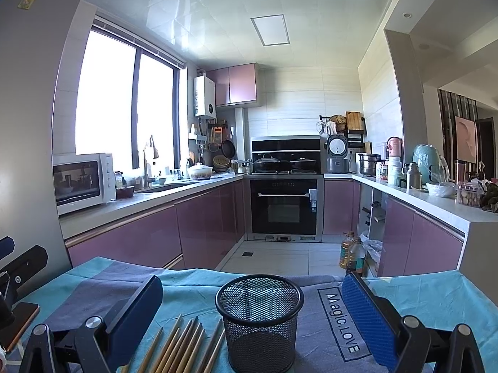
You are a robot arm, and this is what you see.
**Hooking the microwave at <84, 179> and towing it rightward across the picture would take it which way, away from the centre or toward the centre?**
toward the centre

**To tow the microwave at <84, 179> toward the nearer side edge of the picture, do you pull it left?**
yes

